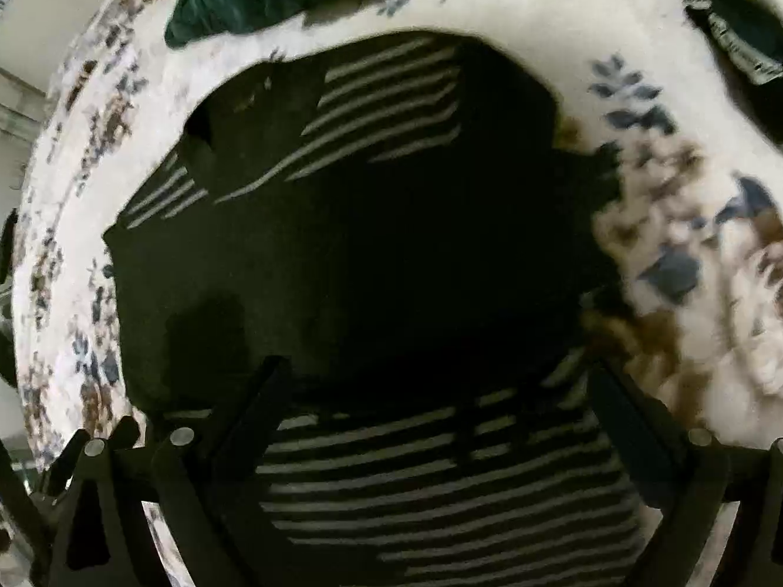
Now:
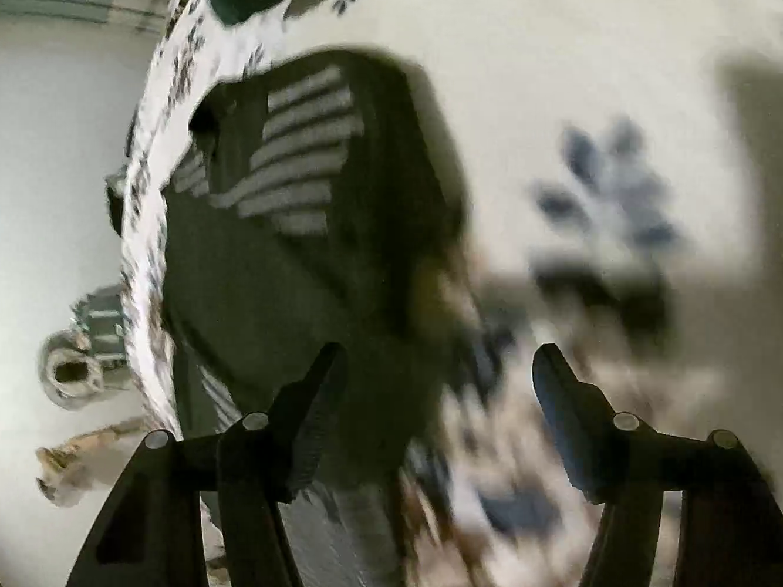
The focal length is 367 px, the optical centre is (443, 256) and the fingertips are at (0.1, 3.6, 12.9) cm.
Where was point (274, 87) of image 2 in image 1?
[334, 63]
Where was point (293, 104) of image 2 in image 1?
[364, 72]
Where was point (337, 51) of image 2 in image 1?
[411, 31]
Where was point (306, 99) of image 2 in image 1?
[382, 65]
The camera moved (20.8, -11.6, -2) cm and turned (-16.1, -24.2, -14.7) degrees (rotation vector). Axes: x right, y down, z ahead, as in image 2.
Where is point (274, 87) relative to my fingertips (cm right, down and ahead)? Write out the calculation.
In image 1: (334, 63)
Lens distortion: large, but it mostly cancels out here
Without the rotation = (334, 63) rotated by (16.1, 24.2, 14.7) degrees = (565, -100)
Parallax in x = 565 - 274 = 291 px
Pixels from centre = 565 - 443 = 122 px
Depth = (focal length · move right - pixels from centre · move ahead) / parallax = (367 · 20.8 - 122 · (-2)) / 291 = (7633.6 - (-244)) / 291 = 7877.6 / 291 = 27.1 cm
Right of the camera ≈ -14.8 cm
Down from the camera ≈ -14.8 cm
Offset = (right, down, depth) - fingertips = (-14.8, -14.8, 27.1) - (0.1, 3.6, 12.9) = (-14.9, -18.4, 14.2) cm
Is that point where the fingertips would close? no
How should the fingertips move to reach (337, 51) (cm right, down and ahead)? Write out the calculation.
In image 1: (411, 31)
Lens distortion: too large to triangulate
Depth ≈ 21.7 cm
Right of the camera ≈ -7.3 cm
Down from the camera ≈ -14.1 cm
Offset = (right, down, depth) - fingertips = (-7.3, -14.1, 21.7) - (0.1, 3.6, 12.9) = (-7.4, -17.7, 8.8) cm
Is that point where the fingertips would close? no
